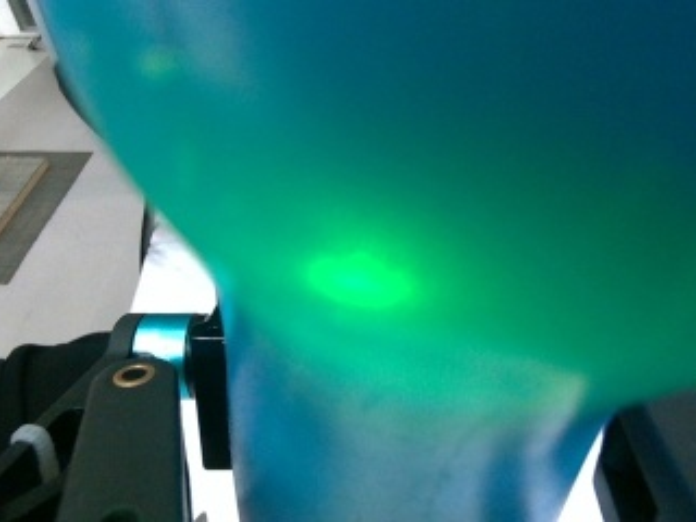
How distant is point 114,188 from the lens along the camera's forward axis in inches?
59.43

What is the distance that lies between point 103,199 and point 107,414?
1614 millimetres

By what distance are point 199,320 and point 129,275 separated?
1.265m

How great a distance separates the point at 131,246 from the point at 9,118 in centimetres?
105.4

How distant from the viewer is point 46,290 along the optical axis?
1176mm

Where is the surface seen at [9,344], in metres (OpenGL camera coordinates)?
(-0.791, -0.196, -1.052)

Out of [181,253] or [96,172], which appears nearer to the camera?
[181,253]

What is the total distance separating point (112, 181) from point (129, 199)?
0.418ft

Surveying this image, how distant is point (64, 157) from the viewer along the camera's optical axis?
1.630 m

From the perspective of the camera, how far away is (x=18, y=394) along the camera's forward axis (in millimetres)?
308

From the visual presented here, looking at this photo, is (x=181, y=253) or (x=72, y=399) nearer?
(x=72, y=399)

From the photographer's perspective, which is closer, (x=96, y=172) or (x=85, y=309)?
(x=85, y=309)

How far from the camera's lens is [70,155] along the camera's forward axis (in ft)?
5.379

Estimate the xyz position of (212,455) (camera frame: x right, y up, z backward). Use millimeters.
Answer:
(-28, -39, -94)

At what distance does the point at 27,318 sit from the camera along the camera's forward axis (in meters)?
1.109

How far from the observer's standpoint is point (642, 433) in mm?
66

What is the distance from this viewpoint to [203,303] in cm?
28.7

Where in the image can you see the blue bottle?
(466, 218)
